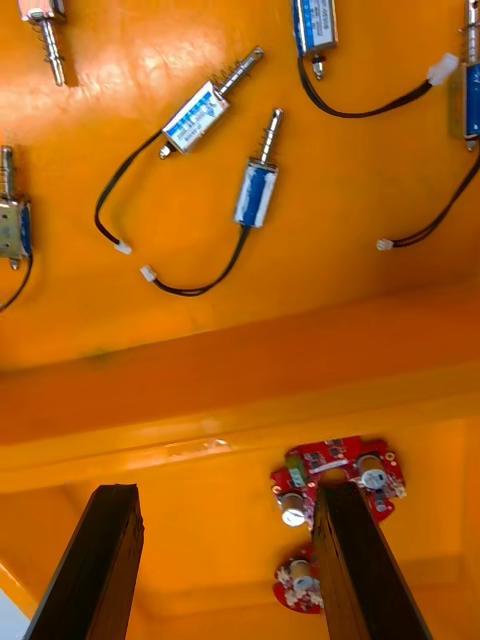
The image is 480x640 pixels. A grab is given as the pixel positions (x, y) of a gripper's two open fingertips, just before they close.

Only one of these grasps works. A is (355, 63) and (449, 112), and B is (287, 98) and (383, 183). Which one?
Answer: A

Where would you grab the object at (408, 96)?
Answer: [[369, 74], [427, 113]]

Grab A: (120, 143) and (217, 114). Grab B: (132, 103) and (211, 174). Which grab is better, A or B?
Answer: B

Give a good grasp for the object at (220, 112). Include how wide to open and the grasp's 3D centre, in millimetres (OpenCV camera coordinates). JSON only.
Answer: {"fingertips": [[125, 117], [202, 177]], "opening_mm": 43, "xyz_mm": [-31, -76, 184]}

